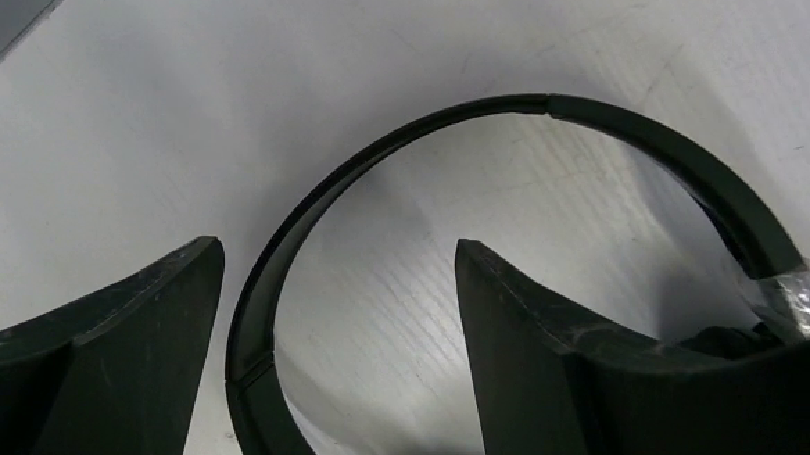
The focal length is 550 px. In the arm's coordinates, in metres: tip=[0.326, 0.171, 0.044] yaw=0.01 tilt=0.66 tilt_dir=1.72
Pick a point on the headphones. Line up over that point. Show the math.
Headphones: pixel (253, 316)
Going straight down, the gripper lands at: (349, 220)
Offset right in the image ~ -0.029 m
Offset up in the image ~ -0.029 m
Image right, in the arm's axes = (cos(yaw), sin(yaw)) = (cos(0.01), sin(0.01)) = (1.000, 0.010)
Image up, in the arm's axes = (-sin(yaw), cos(yaw)) = (-0.010, 1.000)
Move = offset right * image right + offset up * image up = -0.029 * (1.000, 0.010) + (-0.029) * (-0.010, 1.000) = (-0.029, -0.029) m
Target = tip + move = (0.326, 0.171) + (-0.029, -0.029) = (0.297, 0.142) m
Length of the move = sqrt((-0.029)**2 + (-0.029)**2) = 0.041 m
Lined up already (within 0.02 m)? 0.041 >= 0.02, so no
